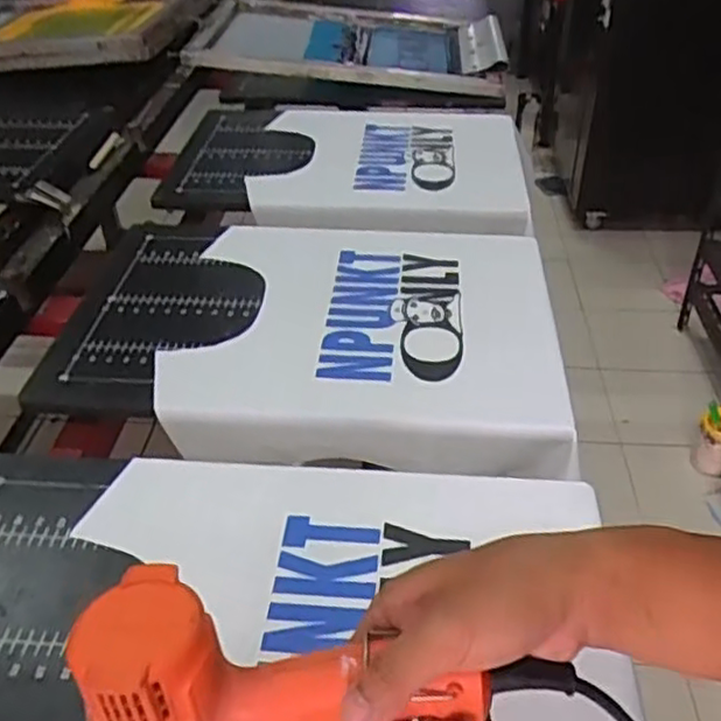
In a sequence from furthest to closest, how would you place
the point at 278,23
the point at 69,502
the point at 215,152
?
the point at 278,23 > the point at 215,152 > the point at 69,502

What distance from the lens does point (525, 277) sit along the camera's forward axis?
99.9 cm

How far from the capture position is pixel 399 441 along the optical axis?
31.28 inches

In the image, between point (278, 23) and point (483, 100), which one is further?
point (278, 23)

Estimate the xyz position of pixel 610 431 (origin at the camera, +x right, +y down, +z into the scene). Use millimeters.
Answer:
(681, 192, 2040)

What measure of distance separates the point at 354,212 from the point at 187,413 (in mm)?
505

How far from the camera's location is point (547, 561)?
1.081ft

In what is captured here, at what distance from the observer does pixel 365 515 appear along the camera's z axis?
0.682 meters

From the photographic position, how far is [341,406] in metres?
0.806

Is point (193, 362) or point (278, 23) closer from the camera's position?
point (193, 362)

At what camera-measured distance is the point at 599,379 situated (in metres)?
2.316

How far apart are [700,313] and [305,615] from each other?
7.039ft

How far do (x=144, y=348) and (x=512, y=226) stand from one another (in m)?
0.615

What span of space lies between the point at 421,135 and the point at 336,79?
10.81 inches

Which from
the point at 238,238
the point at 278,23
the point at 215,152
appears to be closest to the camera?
the point at 238,238

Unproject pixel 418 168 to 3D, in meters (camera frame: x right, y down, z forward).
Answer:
(0.101, -0.337, 1.307)

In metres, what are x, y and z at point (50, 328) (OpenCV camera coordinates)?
(-0.400, -0.042, 0.964)

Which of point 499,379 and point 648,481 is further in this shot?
point 648,481

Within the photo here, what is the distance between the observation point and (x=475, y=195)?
1.195 meters

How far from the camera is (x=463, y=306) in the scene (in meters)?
0.957

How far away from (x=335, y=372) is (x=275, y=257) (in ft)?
0.891

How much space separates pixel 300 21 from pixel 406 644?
1910 millimetres

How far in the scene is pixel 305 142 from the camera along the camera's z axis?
4.391 ft
